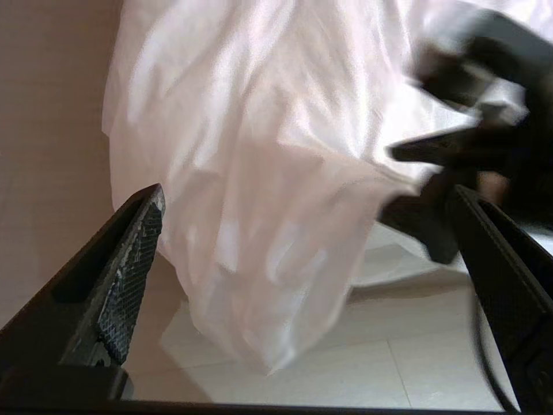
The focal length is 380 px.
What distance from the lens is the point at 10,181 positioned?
1.04m

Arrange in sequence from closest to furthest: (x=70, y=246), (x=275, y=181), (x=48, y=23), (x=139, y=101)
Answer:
(x=275, y=181) → (x=139, y=101) → (x=70, y=246) → (x=48, y=23)

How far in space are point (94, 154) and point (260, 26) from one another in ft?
2.75

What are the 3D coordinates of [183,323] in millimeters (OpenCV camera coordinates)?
(-223, 277, 898)

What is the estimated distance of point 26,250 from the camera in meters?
0.93

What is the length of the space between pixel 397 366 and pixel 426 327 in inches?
6.20

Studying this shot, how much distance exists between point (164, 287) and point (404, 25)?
77.0 centimetres

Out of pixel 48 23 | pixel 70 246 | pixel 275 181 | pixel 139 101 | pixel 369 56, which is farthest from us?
pixel 48 23

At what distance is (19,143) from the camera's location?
44.45 inches

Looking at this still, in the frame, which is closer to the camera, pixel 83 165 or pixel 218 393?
pixel 218 393

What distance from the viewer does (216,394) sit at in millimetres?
823

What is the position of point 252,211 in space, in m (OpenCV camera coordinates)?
(-0.023, 0.003, 0.354)

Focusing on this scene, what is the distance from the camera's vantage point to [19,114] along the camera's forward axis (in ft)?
3.93

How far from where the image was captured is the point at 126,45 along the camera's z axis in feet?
1.67

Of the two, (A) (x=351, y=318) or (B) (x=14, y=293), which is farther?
(A) (x=351, y=318)

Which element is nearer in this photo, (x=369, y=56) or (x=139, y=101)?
(x=139, y=101)

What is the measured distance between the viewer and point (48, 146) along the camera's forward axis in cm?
114.6

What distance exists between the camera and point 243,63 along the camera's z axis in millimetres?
464

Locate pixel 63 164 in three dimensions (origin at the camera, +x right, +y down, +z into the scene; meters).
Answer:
(-0.636, -0.128, 1.116)

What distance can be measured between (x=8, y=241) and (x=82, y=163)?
310 millimetres

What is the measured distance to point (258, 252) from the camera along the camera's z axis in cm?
33.7

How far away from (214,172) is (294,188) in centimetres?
8.5

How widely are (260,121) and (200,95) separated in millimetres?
79
